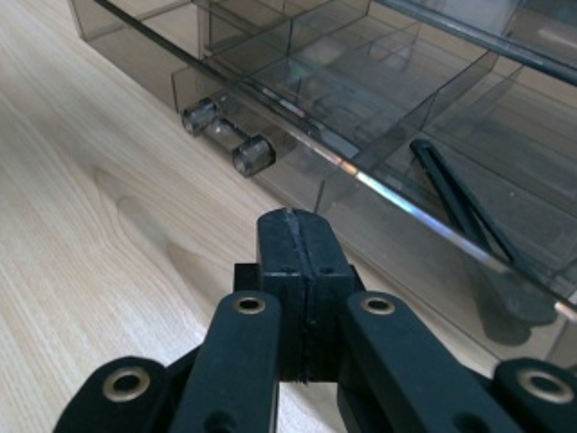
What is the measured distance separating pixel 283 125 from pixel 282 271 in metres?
0.05

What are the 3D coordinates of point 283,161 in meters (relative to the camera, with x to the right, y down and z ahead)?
(-0.002, -0.017, 0.124)

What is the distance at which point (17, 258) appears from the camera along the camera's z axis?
176 millimetres

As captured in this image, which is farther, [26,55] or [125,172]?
[26,55]

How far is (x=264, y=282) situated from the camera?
0.256 feet

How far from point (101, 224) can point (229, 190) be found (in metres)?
0.07

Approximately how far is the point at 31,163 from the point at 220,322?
0.685 feet

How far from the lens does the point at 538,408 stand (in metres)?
0.05

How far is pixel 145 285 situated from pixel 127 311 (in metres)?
0.01

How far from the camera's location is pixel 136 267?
18.2cm

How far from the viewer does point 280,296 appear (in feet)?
0.26

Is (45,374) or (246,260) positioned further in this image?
(246,260)

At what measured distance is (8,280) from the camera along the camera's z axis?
168 millimetres

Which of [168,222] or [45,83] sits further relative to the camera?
[45,83]

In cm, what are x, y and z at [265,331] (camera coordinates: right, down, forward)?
(-0.4, 1.9, 6.4)

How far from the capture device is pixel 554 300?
87 mm

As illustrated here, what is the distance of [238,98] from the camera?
122mm
